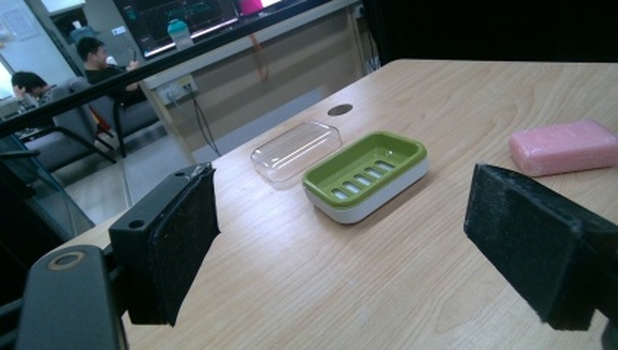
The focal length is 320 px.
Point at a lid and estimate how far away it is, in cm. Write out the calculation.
Position in the image: (295, 149)
Endpoints: (259, 171), (334, 128)
Apparent size = sqrt((334 - 259)**2 + (171 - 128)**2) = 86 px
Physical size ~ 13.5 cm
Depth = focal length * physical size / apparent size = 320 * 13.5 / 86 = 50.2 cm
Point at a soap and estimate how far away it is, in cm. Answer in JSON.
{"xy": [566, 146], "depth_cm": 29.1}
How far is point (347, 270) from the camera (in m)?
0.29
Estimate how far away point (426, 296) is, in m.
0.24
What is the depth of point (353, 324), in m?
0.25
